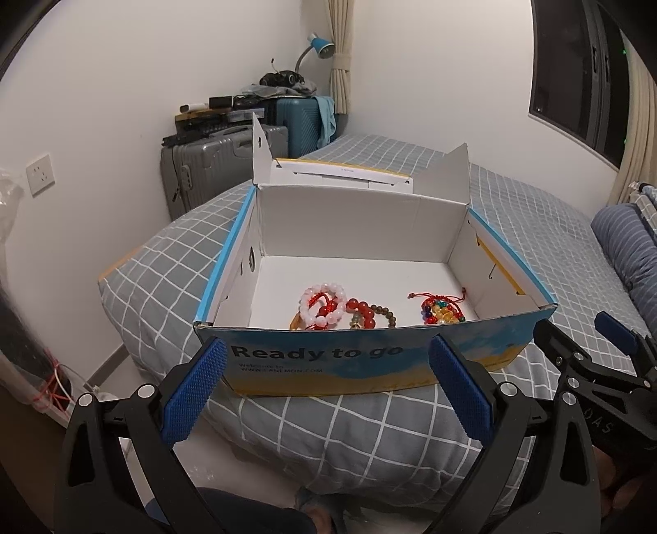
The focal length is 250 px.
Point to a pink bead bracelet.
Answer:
(322,302)

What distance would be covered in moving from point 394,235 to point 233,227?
249 mm

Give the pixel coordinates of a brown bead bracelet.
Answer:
(385, 314)

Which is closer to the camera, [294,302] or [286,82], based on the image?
[294,302]

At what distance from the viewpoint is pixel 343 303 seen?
29.9 cm

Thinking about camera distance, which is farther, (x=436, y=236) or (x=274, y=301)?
(x=436, y=236)

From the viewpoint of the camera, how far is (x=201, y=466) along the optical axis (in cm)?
54.8

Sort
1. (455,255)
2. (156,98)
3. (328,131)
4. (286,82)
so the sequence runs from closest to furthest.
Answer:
(455,255), (156,98), (286,82), (328,131)

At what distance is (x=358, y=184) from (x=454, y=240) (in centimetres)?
26.5

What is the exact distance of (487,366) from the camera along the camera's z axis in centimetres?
23.5

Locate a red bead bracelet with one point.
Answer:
(361, 312)

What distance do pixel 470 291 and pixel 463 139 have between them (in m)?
1.086

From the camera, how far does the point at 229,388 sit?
0.233 m

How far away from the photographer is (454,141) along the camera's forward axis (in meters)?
1.060

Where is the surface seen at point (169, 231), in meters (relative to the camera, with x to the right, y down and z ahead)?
(-0.307, -0.074, 0.419)

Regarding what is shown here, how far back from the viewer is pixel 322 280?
0.361 meters

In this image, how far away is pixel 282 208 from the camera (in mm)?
342

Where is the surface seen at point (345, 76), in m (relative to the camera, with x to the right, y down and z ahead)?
(0.090, -0.969, 0.993)

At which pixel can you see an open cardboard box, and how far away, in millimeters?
(361, 362), 184 millimeters

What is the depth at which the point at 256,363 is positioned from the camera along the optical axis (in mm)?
179

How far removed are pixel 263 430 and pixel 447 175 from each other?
0.500 metres
